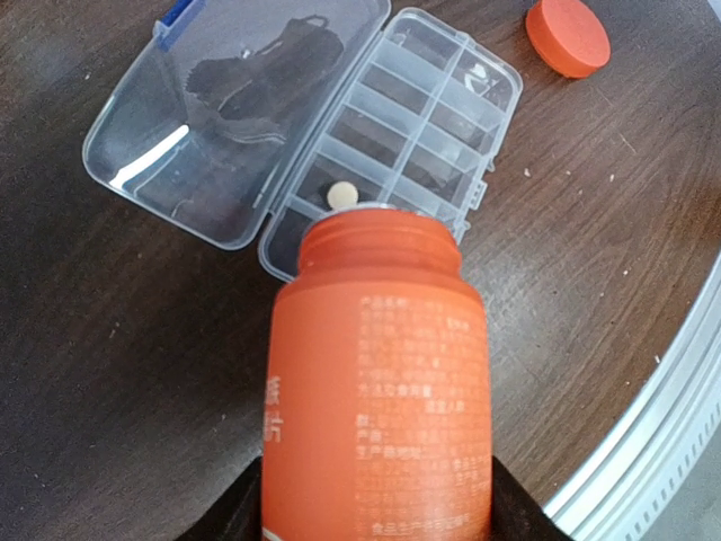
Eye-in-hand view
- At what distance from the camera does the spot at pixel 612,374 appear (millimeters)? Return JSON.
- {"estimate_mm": 182}
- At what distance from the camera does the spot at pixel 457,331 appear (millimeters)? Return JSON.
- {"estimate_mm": 72}
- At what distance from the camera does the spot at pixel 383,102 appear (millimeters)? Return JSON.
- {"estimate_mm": 142}
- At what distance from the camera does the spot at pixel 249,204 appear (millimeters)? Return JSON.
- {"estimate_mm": 139}
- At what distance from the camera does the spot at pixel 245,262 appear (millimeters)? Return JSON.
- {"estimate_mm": 139}
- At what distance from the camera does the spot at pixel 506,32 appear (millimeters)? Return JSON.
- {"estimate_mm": 165}
